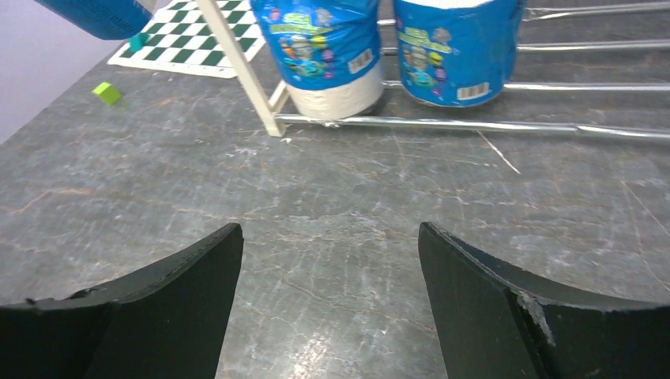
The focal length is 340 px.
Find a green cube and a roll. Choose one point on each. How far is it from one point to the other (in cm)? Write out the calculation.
Green cube: at (105, 91), depth: about 53.7 cm
Roll: at (457, 35), depth: about 25.8 cm
Gap in the image plane: about 45.8 cm
Depth gap = 53.7 - 25.8 = 27.9 cm
Distance = sqrt(gap in the image plane^2 + depth gap^2) = sqrt(45.8^2 + 27.9^2) = 53.6 cm
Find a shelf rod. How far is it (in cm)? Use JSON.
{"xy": [508, 126], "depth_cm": 30.8}
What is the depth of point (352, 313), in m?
0.27
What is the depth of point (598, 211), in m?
0.26
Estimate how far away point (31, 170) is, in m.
0.50
